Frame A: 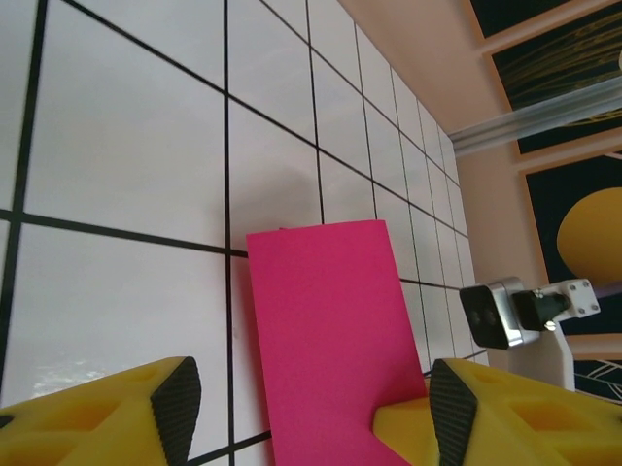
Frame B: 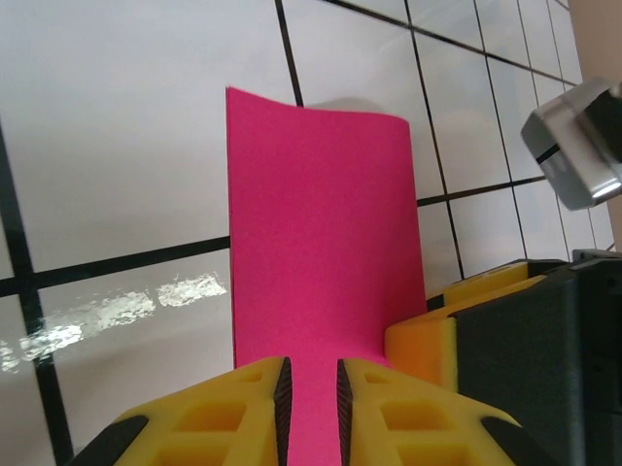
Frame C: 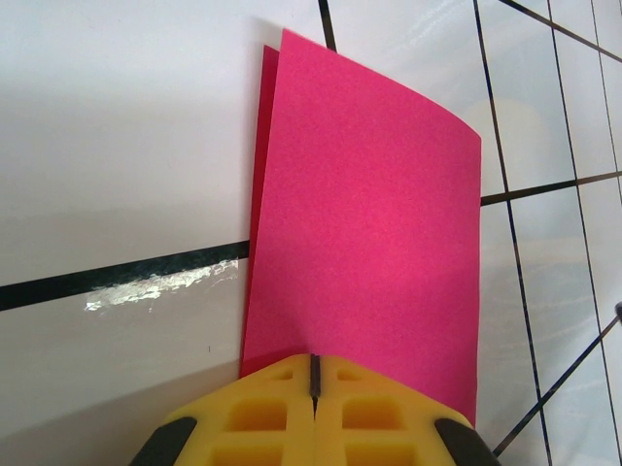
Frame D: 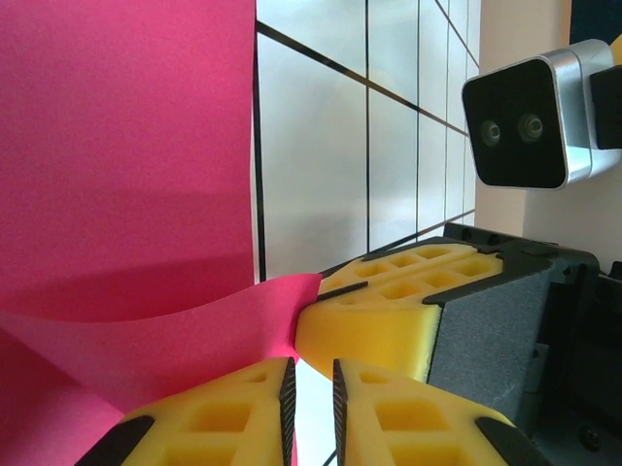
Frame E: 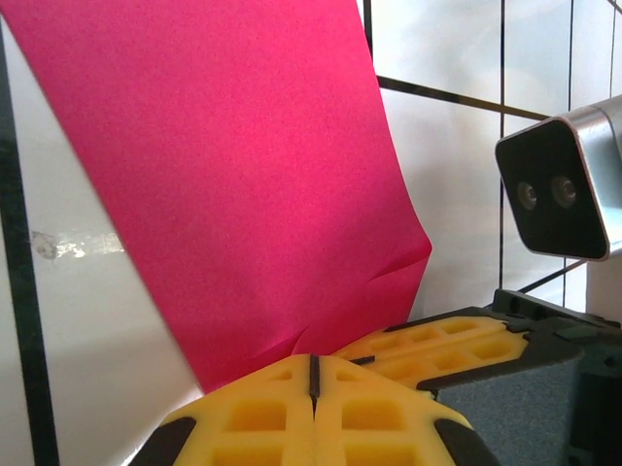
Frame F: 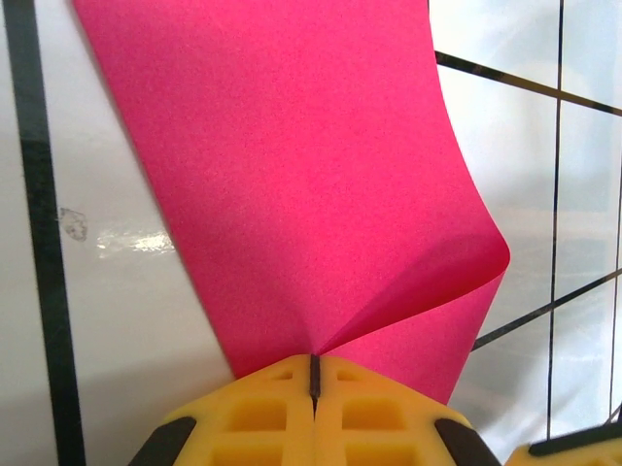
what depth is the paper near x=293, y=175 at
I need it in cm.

Somewhere near 8.8 cm.

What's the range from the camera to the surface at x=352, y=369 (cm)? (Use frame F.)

Maybe 8.2 cm.

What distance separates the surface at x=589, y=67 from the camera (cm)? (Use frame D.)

10.9 cm from the camera.

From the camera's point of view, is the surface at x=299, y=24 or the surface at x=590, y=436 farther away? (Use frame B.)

The surface at x=299, y=24 sits farther back.

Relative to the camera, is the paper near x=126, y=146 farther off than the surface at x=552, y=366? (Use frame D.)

no

